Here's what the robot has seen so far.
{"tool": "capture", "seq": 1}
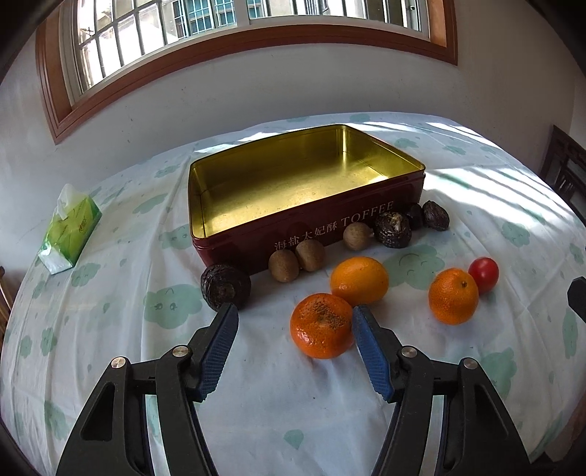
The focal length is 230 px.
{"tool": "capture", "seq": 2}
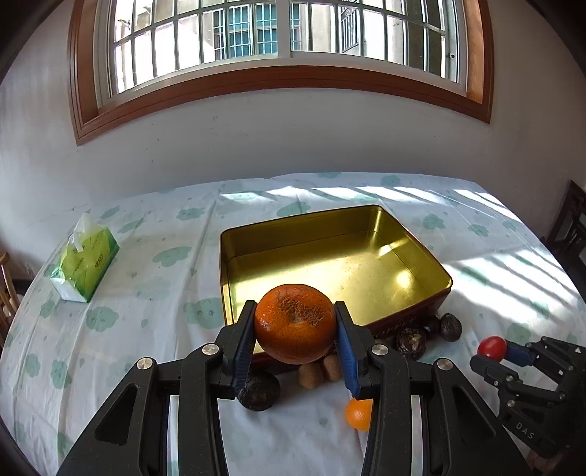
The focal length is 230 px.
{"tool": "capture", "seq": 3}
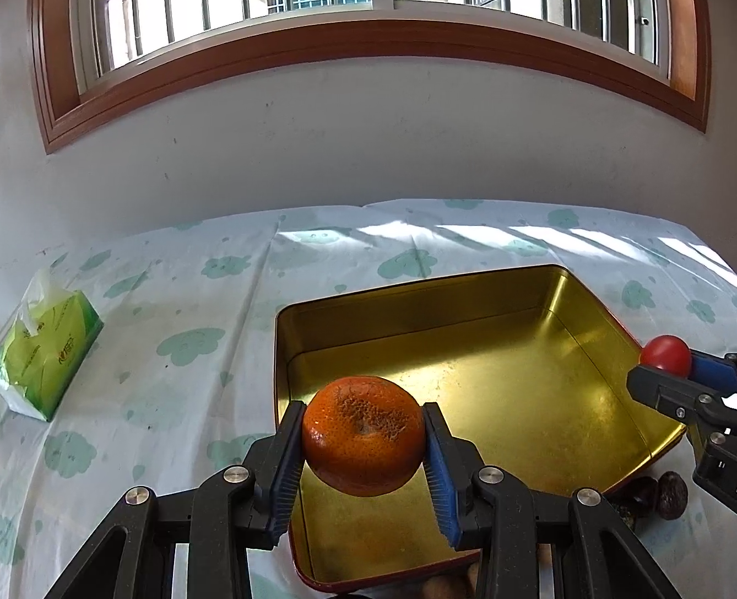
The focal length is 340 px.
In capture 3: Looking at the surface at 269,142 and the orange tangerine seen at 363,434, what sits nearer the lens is the orange tangerine seen at 363,434.
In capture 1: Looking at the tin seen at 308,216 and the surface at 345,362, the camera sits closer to the surface at 345,362.
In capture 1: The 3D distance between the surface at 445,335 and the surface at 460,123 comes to 40in.
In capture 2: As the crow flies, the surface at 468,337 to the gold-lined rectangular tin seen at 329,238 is 10in.
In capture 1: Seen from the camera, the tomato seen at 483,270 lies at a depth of 5in.
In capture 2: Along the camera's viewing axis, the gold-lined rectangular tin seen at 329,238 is 13in out.
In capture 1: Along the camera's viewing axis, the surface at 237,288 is 6in out.
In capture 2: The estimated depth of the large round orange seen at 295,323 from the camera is 4in.
